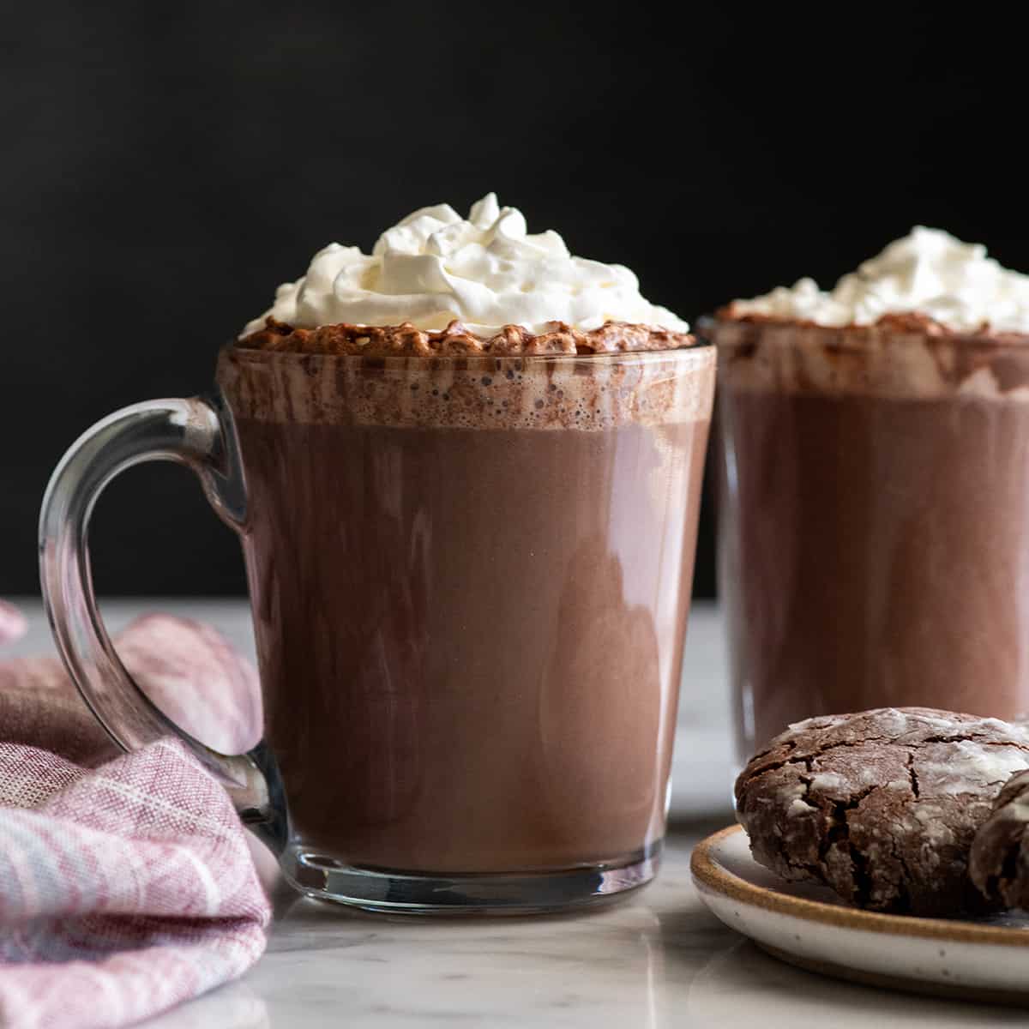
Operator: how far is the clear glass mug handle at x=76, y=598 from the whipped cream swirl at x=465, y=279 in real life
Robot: 9.2 centimeters
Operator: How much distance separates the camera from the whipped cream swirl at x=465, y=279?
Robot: 49.2 centimeters
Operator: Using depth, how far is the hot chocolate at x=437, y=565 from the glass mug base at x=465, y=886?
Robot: 5.8 centimeters
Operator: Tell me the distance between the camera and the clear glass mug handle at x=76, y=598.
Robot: 50.7 centimeters
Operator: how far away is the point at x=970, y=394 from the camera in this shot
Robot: 55.8 centimeters
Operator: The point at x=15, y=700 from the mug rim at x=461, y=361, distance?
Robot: 12.9 centimeters
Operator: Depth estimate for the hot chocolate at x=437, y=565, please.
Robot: 48.8 centimeters
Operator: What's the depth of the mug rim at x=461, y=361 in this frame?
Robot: 47.8 centimeters
